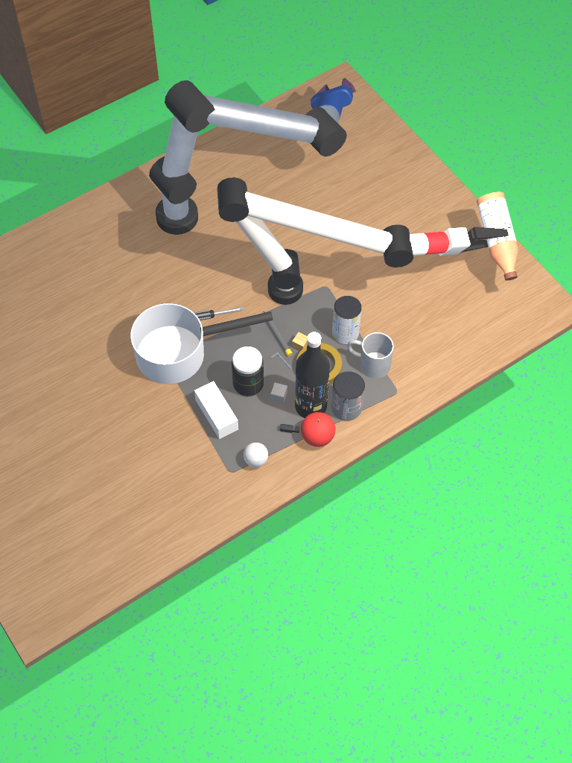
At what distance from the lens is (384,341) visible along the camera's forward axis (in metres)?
2.874

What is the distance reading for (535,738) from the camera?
336.9 cm

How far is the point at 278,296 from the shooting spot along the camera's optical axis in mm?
2974

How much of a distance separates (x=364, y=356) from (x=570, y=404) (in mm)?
1297

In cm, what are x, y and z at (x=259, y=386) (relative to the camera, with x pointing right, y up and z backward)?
(-6.2, -1.1, -284.6)

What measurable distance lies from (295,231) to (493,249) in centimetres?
53.2

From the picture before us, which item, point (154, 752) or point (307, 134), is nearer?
point (307, 134)

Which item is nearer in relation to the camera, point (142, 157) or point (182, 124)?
point (182, 124)

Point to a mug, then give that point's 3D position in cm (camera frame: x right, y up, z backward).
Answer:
(374, 354), at (21.4, 6.6, -292.5)

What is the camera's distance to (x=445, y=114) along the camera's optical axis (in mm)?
4516

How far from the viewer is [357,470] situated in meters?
3.778

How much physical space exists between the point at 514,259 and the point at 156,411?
922mm

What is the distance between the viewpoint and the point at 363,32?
4725mm

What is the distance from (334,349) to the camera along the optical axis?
290.7 cm

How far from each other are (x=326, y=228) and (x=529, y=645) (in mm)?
1493

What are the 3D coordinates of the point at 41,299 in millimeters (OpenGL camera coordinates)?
(-609, 203, -3005)

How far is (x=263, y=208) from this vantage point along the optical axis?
2680mm

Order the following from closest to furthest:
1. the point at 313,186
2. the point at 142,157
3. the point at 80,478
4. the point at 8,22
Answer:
the point at 80,478 → the point at 313,186 → the point at 8,22 → the point at 142,157
